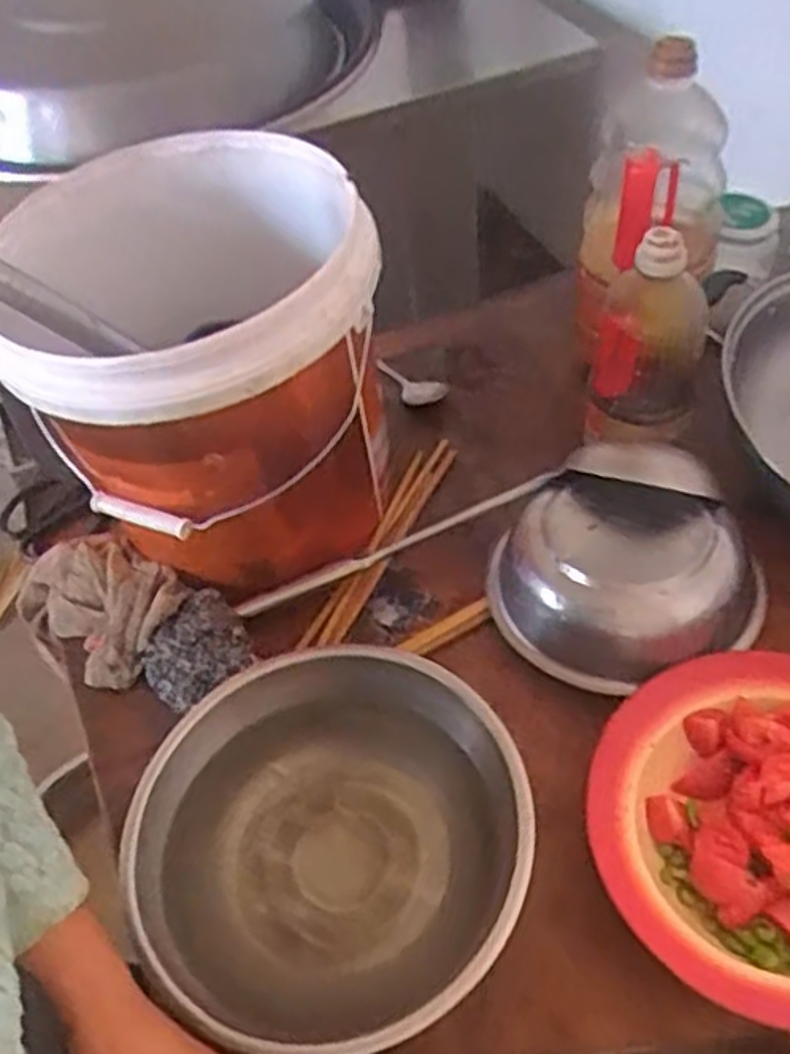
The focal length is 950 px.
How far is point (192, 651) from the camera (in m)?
0.653
